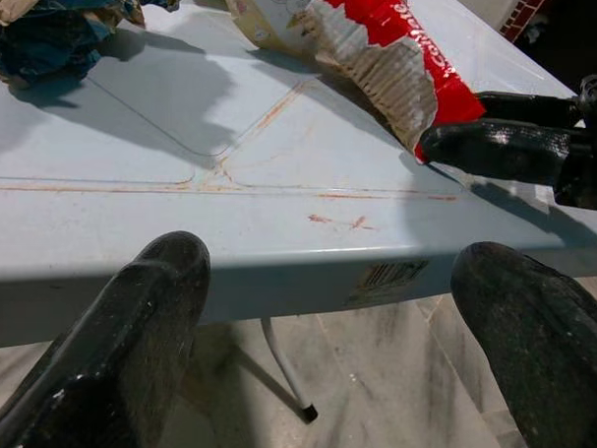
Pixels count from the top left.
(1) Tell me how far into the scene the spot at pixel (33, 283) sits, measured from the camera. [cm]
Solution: About 10.6 centimeters.
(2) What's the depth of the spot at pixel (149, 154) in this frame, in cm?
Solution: Approximately 14.8 centimeters.
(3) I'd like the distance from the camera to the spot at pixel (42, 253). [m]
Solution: It's about 0.109 meters away.
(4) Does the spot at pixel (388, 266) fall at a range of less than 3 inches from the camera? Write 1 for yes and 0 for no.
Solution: 0
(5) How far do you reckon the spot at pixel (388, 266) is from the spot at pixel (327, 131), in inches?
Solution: Roughly 3.1 inches.
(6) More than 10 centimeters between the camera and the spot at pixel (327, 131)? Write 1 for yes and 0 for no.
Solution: 1
